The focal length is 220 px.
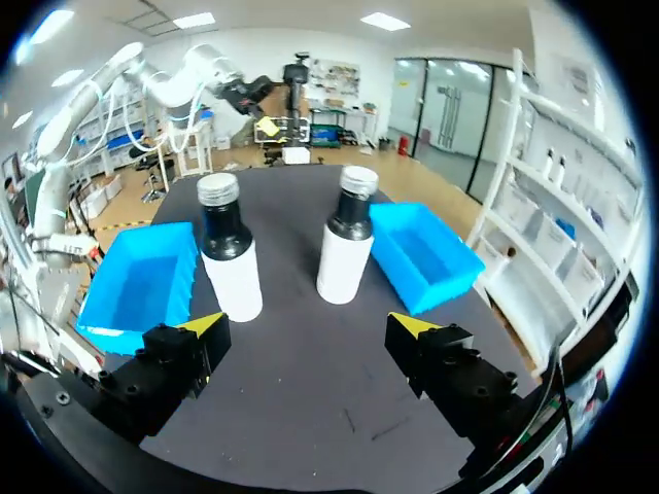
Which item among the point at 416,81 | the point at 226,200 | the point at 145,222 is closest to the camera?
the point at 226,200

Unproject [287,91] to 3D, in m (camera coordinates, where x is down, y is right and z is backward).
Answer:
(-1.771, -0.349, -2.114)

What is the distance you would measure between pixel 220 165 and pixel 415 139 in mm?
3702

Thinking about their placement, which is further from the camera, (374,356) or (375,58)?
(375,58)

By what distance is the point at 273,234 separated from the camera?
0.450m

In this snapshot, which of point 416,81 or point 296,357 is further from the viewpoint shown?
point 416,81

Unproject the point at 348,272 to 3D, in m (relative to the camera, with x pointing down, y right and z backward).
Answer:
(0.041, 0.041, -0.284)

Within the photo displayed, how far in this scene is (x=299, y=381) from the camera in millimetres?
227

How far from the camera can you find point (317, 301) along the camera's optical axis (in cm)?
32.9

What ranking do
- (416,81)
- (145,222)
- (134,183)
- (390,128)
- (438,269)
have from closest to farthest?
(438,269) → (145,222) → (134,183) → (416,81) → (390,128)

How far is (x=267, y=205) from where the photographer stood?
0.540 metres

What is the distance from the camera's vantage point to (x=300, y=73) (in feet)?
6.366

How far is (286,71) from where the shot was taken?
1943 mm

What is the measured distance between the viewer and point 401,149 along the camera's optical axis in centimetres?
410.8

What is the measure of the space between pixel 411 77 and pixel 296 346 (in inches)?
200.82

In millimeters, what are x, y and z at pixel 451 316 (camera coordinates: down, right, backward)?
(132, 234, -312)

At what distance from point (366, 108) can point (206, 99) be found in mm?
3343

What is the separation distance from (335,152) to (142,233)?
3.734 meters

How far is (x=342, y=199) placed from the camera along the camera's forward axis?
0.801 ft

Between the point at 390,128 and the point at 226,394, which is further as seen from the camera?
the point at 390,128

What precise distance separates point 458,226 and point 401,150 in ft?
8.785

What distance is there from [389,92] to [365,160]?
7.506 ft

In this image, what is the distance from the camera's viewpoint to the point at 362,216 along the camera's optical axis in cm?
24.8
